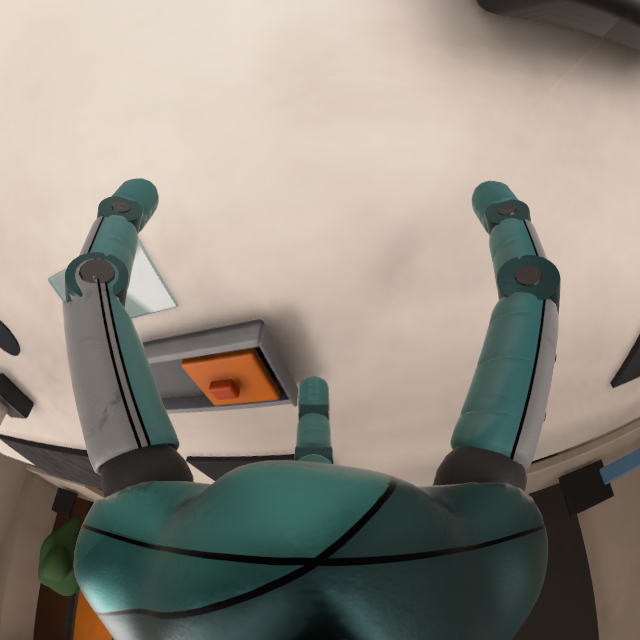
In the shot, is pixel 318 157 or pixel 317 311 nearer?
pixel 318 157

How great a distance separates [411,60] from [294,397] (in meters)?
0.27

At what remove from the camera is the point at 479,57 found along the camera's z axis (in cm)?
11.5

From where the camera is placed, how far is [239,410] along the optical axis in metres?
0.35

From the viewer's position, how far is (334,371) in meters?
0.29

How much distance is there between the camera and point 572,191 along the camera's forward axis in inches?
6.38

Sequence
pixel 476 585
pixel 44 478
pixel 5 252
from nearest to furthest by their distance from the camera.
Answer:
pixel 476 585 < pixel 5 252 < pixel 44 478

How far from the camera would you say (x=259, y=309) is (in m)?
0.24

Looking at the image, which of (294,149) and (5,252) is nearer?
(294,149)

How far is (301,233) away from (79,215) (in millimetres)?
175

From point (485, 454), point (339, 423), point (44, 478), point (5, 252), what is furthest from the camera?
point (44, 478)

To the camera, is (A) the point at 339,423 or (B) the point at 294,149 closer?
(B) the point at 294,149

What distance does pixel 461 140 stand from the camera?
0.497 feet

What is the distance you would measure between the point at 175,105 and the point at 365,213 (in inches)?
5.39

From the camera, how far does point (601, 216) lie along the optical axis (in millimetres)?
171

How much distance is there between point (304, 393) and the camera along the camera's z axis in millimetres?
182

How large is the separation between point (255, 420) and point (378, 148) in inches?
12.61

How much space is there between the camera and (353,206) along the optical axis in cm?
18.5

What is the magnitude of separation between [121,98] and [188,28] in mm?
60

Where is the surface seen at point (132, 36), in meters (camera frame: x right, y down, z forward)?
(-0.109, -0.165, 0.102)

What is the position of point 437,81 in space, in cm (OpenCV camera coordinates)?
(6.6, -13.3, 12.9)

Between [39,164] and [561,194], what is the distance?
0.39 meters

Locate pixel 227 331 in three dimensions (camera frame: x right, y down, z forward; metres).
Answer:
(-0.075, 0.009, 0.245)
